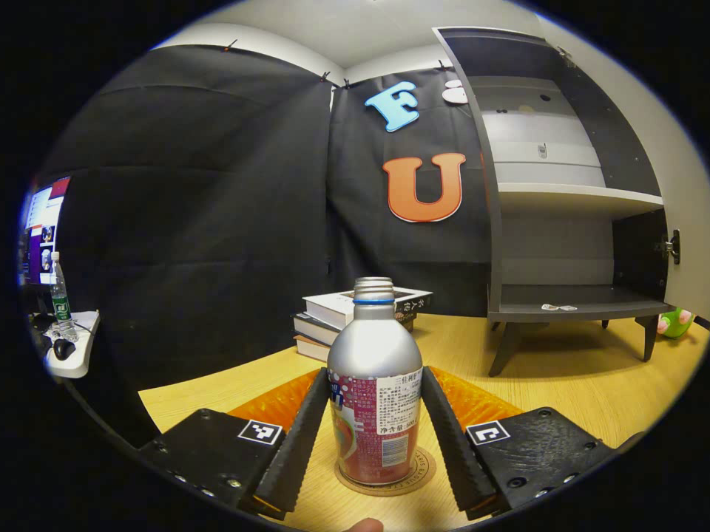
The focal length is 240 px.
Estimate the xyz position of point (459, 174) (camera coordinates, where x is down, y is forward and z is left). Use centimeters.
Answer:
(-35.3, 67.9, -34.1)

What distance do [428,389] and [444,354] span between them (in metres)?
0.359

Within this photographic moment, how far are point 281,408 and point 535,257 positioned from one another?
0.568m

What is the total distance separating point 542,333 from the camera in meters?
0.415

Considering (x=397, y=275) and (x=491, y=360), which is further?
(x=397, y=275)

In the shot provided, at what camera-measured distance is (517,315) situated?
0.256m

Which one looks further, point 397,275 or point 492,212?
point 397,275

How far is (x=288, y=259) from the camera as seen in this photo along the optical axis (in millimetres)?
839

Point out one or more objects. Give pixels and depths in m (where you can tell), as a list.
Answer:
- water bottle (61, 295)
- table (576, 384)
- silver bottle (375, 384): 0.105 m
- round cork coaster (421, 473)
- cabinet (561, 192): 0.212 m
- monitor (42, 229)

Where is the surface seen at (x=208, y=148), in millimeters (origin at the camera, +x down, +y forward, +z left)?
(-477, 634, 545)

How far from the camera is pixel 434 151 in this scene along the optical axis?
74.1cm

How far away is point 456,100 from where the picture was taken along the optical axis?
68.9cm

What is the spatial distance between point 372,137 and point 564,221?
2.714 ft

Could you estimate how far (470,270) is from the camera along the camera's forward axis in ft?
2.147

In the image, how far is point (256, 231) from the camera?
77.8 centimetres

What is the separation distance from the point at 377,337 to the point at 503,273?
488mm

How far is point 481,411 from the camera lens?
0.246 feet
